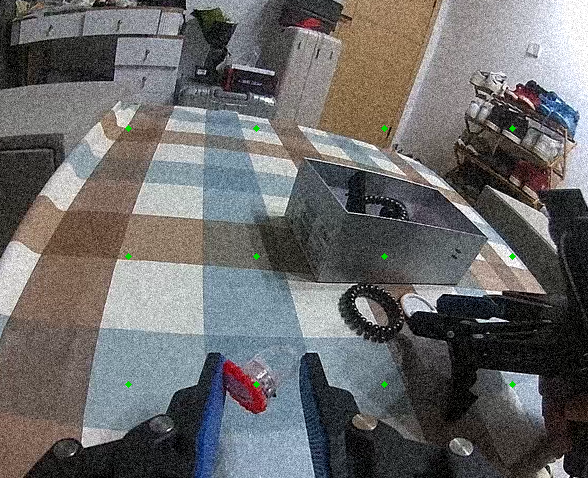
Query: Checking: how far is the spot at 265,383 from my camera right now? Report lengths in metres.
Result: 0.113 m
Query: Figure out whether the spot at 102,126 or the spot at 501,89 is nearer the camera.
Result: the spot at 102,126
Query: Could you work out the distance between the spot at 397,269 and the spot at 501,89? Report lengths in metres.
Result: 1.780 m
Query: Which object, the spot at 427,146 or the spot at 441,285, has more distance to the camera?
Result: the spot at 427,146
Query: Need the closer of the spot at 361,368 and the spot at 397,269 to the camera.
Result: the spot at 361,368
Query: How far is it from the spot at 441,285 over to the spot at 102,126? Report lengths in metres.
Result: 0.458 m
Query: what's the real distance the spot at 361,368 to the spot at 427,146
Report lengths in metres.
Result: 2.470 m
